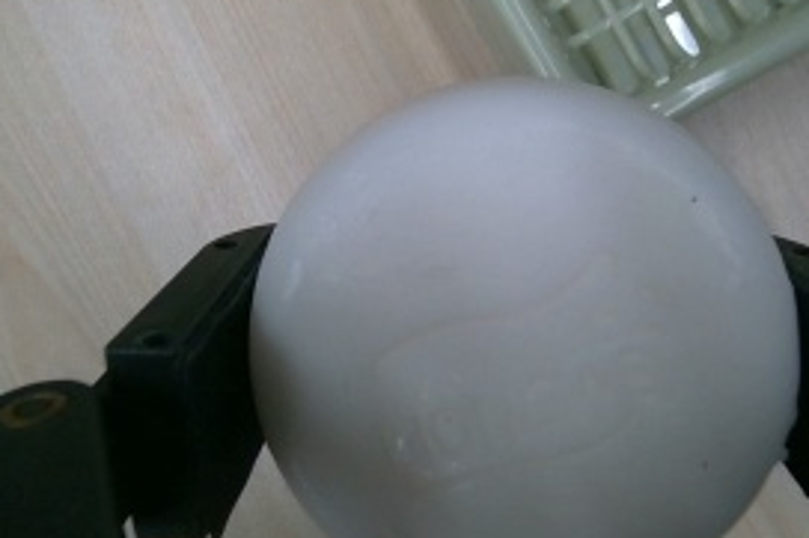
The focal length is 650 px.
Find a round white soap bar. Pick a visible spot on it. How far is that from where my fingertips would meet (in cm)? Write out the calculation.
Where the fingertips would meet: at (490, 254), depth ≈ 11.2 cm
Round white soap bar: at (524, 343), depth ≈ 6.8 cm
Ahead = object depth - fingertip depth = 6.8 - 11.2 = -4.4 cm
Right of the fingertips ≈ 0.0 cm
Down from the fingertips ≈ 0.7 cm
Distance = sqrt(ahead^2 + right^2 + down^2) = sqrt((-4.4)^2 + 0.0^2 + 0.7^2) = 4.5 cm
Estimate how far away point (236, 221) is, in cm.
17.3
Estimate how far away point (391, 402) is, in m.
0.07
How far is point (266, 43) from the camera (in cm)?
17.0
